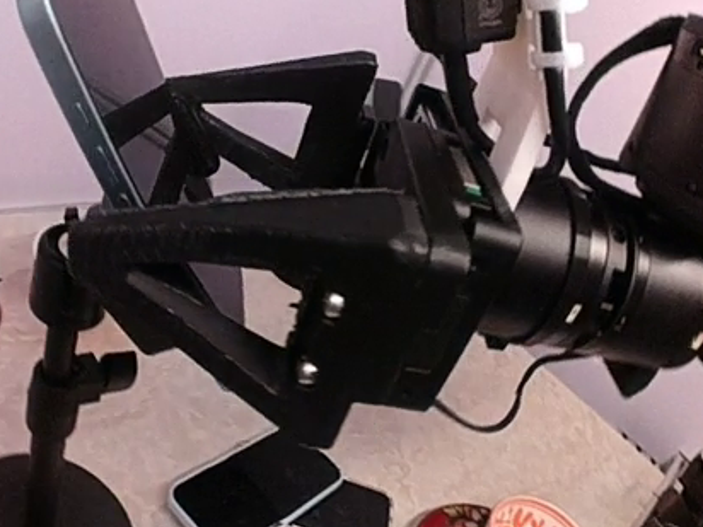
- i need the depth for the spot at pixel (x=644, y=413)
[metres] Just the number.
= 0.829
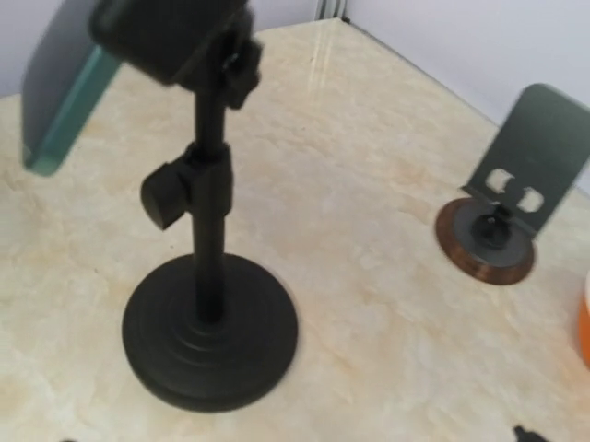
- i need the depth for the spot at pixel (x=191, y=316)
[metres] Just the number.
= 0.286
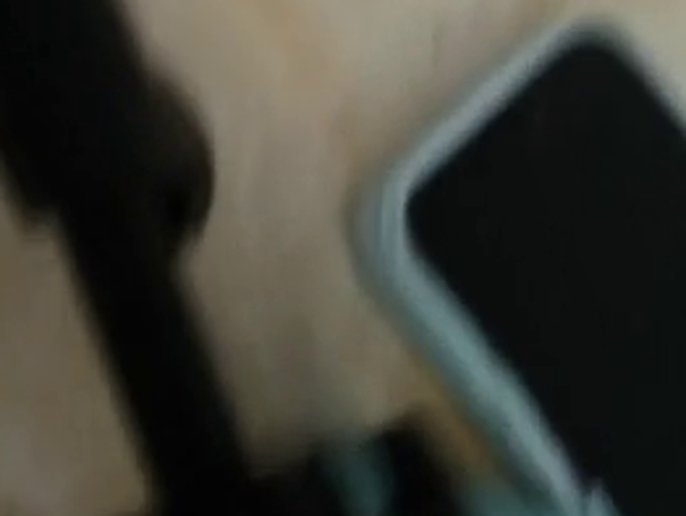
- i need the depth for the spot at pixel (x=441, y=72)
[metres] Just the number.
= 0.252
